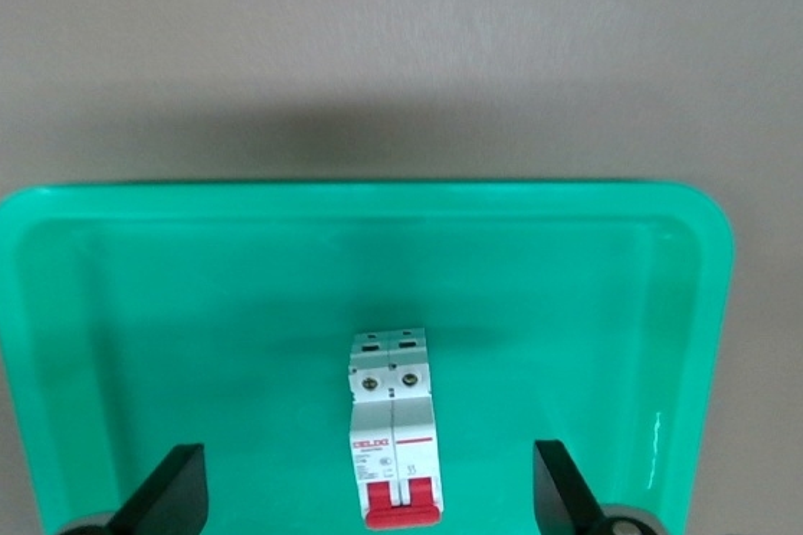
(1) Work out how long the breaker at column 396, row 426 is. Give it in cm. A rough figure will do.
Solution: 9 cm
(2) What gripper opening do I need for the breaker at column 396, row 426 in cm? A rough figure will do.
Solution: 4 cm
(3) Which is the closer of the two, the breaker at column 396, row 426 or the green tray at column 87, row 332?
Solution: the breaker
